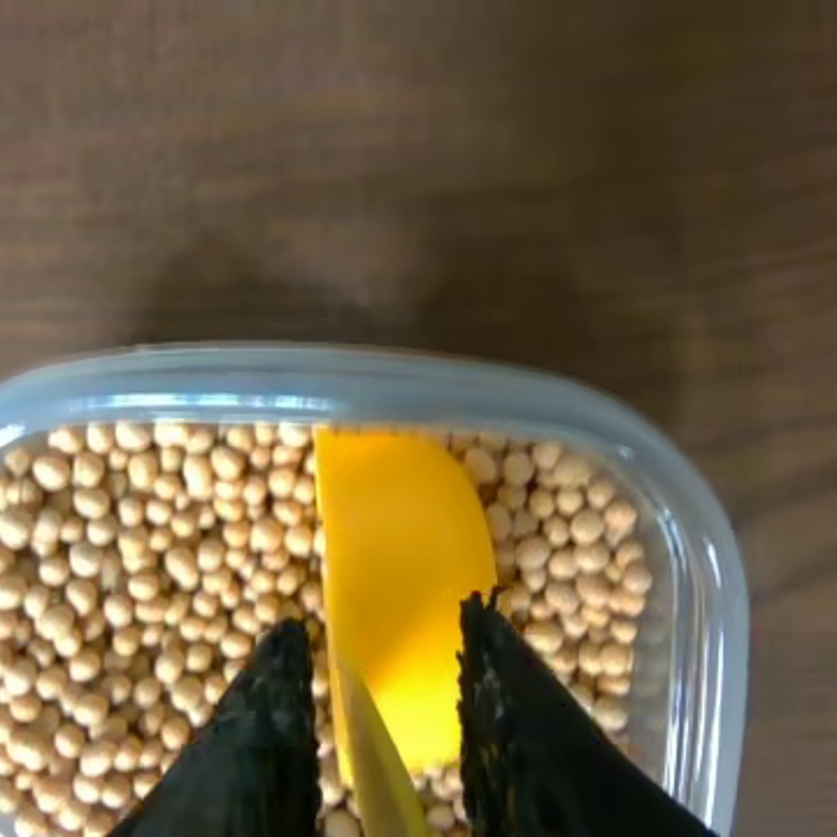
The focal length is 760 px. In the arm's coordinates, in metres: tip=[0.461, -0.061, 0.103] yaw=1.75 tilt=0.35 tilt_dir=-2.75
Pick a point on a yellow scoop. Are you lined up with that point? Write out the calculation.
Yellow scoop: pixel (401, 487)
Where the gripper would land: (374, 608)
Gap right in the image ≈ 0.004 m
Gap up in the image ≈ 0.019 m
Image right, in the arm's axes = (cos(yaw), sin(yaw)) = (cos(1.75), sin(1.75)) = (-0.178, 0.984)
Image up, in the arm's axes = (-sin(yaw), cos(yaw)) = (-0.984, -0.178)
Move = gap right × image right + gap up × image up = 0.004 × (-0.178, 0.984) + 0.019 × (-0.984, -0.178) = (-0.019, 0.001) m
Target = tip + move = (0.461, -0.061) + (-0.019, 0.001) = (0.442, -0.060) m
Length of the move = √((-0.019)² + 0.001²) = 0.019 m
Lined up (within 0.02 m)? 0.019 < 0.02, so yes
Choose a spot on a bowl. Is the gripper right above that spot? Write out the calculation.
Bowl: pixel (215, 382)
Where the gripper would land: (374, 608)
Gap right in the image ≈ -0.029 m
Gap up in the image ≈ 0.037 m
Image right, in the arm's axes = (cos(yaw), sin(yaw)) = (cos(1.75), sin(1.75)) = (-0.178, 0.984)
Image up, in the arm's axes = (-sin(yaw), cos(yaw)) = (-0.984, -0.178)
Move = gap right × image right + gap up × image up = -0.029 × (-0.178, 0.984) + 0.037 × (-0.984, -0.178) = (-0.031, -0.035) m
Target = tip + move = (0.461, -0.061) + (-0.031, -0.035) = (0.430, -0.096) m
Length of the move = √((-0.031)² + (-0.035)²) = 0.047 m
Lined up (within 0.02 m)? 0.047 ≥ 0.02, so no
